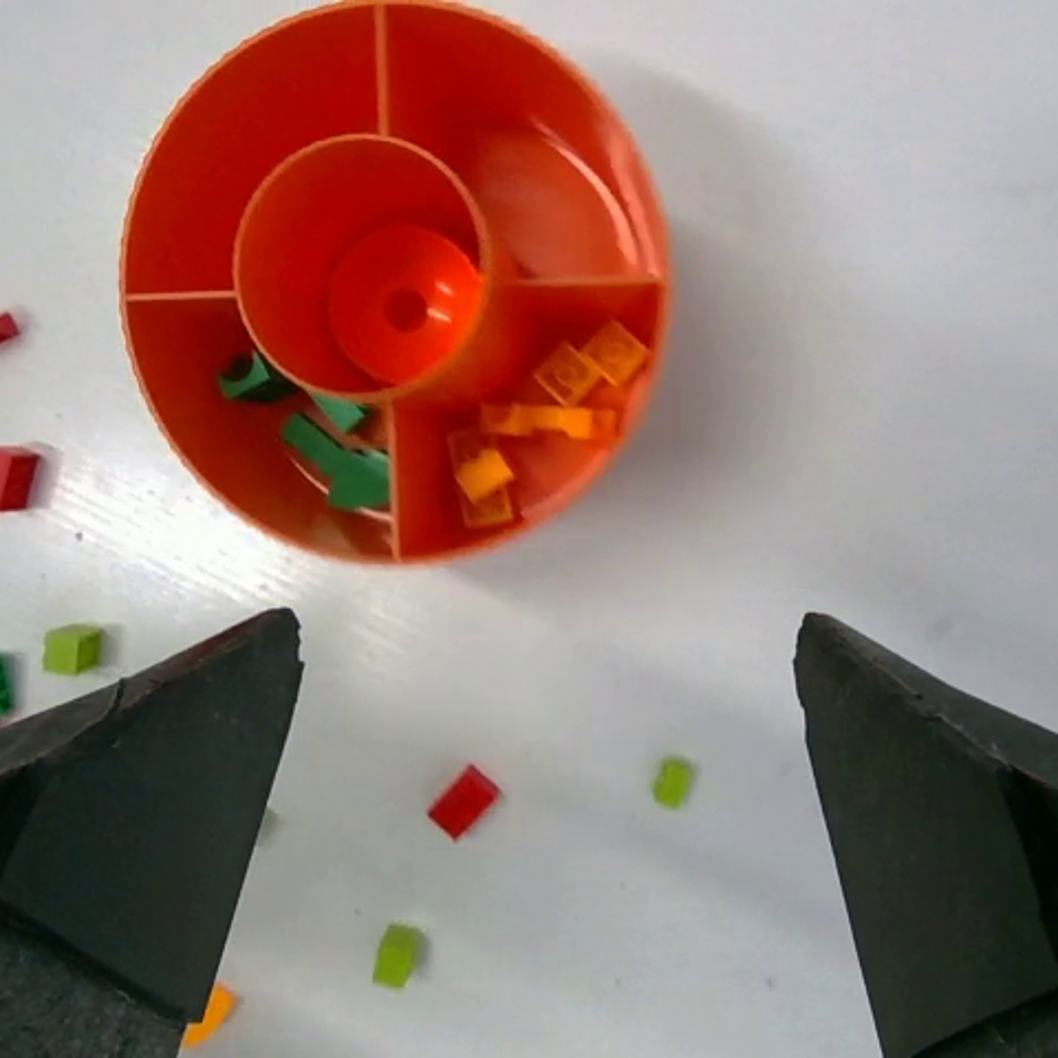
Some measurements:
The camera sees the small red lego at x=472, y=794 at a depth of 33cm.
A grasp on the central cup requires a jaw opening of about 6cm.
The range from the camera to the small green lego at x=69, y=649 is 33cm.
